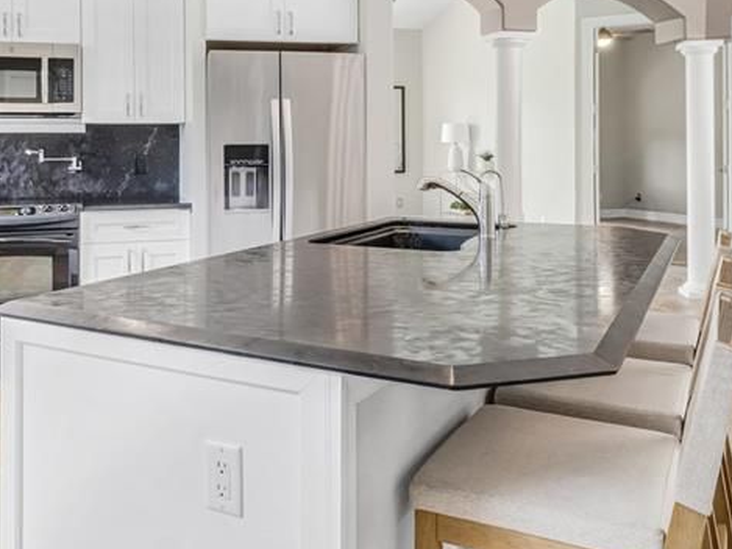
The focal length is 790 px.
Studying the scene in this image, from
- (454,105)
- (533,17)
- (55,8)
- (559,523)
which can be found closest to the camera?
(559,523)

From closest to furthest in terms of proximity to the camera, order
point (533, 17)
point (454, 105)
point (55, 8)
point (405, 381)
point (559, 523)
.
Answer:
point (405, 381), point (559, 523), point (55, 8), point (533, 17), point (454, 105)

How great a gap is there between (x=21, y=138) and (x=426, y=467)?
3.93 meters

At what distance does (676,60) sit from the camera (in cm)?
1013

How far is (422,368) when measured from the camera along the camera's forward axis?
1.12m

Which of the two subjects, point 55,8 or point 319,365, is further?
point 55,8

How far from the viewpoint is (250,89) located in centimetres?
406

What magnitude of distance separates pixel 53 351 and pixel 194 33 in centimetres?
326

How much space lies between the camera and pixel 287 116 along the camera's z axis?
13.4ft

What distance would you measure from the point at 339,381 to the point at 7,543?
0.79m

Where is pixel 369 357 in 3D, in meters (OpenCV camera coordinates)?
(0.00, 0.12, 1.16)

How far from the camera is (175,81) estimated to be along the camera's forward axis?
4.50 m

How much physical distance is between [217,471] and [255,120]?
302cm

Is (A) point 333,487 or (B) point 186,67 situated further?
(B) point 186,67

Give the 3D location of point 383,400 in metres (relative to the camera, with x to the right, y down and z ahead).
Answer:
(0.02, 0.21, 1.39)

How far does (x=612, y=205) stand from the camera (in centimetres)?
1113

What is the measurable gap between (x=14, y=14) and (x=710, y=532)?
13.3 feet

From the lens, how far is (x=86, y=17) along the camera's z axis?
167 inches

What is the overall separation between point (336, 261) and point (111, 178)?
3.10 meters

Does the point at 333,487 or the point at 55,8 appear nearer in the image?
the point at 333,487

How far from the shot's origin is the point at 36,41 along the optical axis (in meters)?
4.14

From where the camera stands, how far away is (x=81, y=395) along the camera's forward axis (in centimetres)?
143

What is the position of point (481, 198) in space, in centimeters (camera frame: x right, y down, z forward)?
(34, -24, 242)
